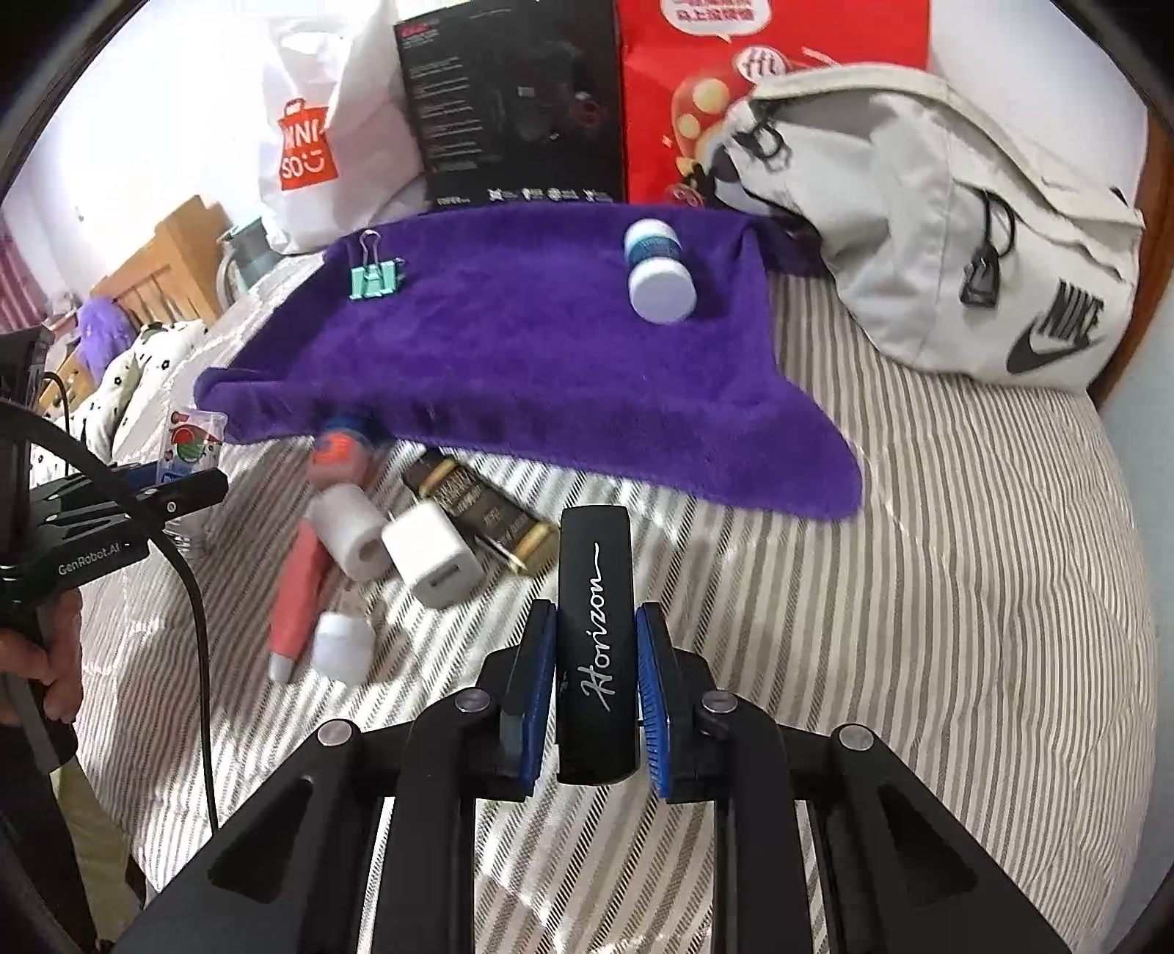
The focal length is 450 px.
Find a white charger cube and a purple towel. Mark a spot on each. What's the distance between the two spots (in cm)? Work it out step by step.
White charger cube: pixel (434, 561), depth ≈ 15.0 cm
Purple towel: pixel (511, 343), depth ≈ 24.2 cm
Difference in the image plane ≈ 11.1 cm
Depth difference = 24.2 − 15.0 = 9.2 cm
Straight-line distance = √(difference in the image plane² + depth difference²) = √(11.1² + 9.2²) = 14.4 cm
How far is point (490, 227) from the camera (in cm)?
29.9
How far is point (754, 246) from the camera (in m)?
0.236
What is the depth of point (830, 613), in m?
0.153
